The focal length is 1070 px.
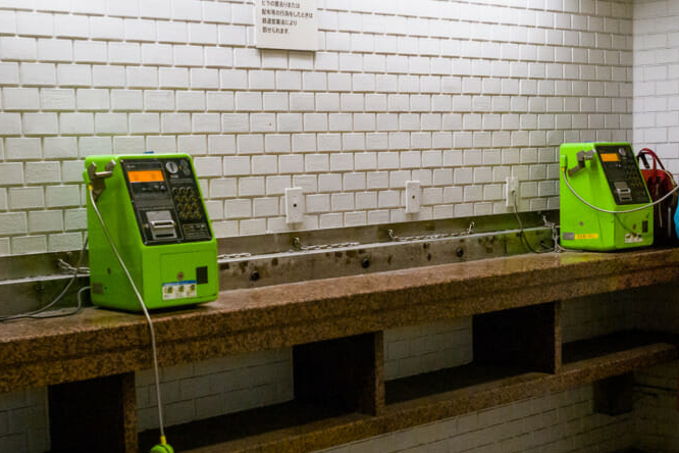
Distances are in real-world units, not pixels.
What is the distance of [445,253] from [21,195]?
2.21 metres

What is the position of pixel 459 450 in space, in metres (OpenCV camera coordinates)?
(0.62, 1.15, 5.47)

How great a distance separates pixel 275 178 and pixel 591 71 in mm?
2433

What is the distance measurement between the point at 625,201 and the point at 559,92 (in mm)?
819

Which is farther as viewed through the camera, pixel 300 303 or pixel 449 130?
pixel 449 130

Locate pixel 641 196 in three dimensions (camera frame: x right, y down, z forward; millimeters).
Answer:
(1583, -156, 5629)

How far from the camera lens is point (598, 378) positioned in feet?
17.3

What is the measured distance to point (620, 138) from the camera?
255 inches

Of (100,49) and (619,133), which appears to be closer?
(100,49)

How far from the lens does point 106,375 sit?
11.5 feet

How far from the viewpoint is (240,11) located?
14.8 feet

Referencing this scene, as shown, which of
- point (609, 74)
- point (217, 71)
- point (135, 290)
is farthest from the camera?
point (609, 74)

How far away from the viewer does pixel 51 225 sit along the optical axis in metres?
3.96

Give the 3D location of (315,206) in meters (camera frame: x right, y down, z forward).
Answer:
(-0.11, -0.09, 4.81)

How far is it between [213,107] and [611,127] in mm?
2896

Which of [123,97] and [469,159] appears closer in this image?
[123,97]

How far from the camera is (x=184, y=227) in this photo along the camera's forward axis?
147 inches

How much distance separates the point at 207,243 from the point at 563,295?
193 cm

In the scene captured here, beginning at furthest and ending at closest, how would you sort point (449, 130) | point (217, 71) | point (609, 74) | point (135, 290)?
1. point (609, 74)
2. point (449, 130)
3. point (217, 71)
4. point (135, 290)

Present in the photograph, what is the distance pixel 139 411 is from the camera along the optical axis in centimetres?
423

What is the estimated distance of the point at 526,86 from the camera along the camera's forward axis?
19.1 ft

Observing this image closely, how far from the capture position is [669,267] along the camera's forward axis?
221 inches

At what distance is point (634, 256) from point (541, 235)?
58 cm
